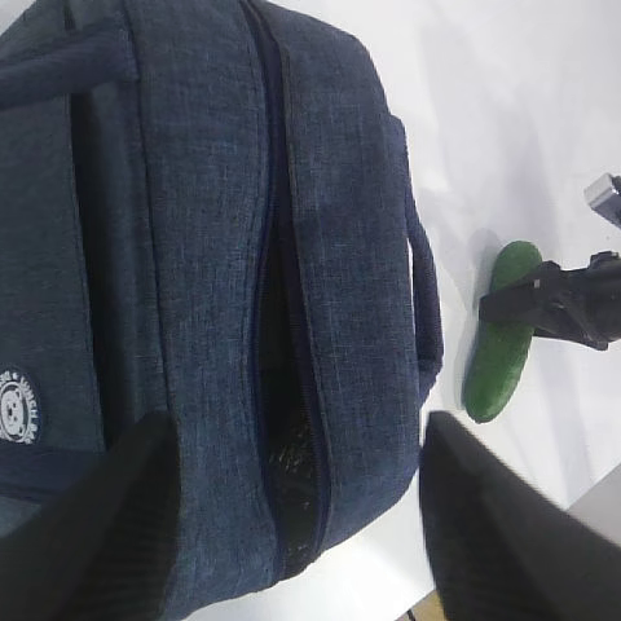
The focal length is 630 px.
Distance from the fingertips to the bag seen at x=181, y=216: 88 mm.
